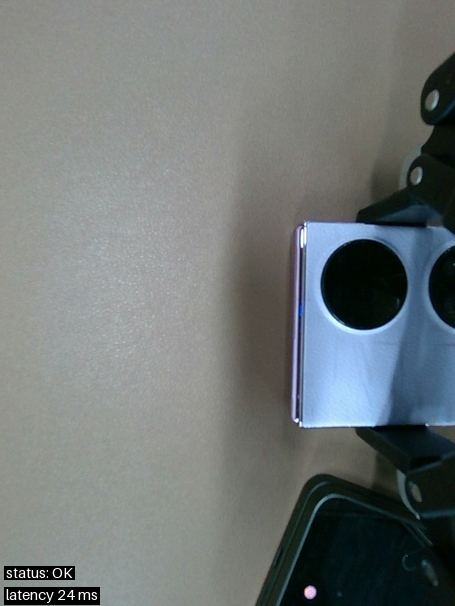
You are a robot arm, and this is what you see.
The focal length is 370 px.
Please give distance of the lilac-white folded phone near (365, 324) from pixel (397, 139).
Around 77 mm
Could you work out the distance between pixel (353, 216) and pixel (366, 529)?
Around 118 mm
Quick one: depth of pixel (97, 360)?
Around 136 mm
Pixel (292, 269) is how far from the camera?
Around 140 mm
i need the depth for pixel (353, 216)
Around 145 mm
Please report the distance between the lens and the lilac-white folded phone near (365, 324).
Around 129 mm
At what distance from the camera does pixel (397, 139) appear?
Around 146 mm
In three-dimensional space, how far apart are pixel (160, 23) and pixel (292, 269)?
Around 105 mm
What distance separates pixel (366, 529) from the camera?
Around 133 mm
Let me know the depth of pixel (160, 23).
Around 137 mm
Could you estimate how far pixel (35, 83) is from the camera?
Around 132 mm
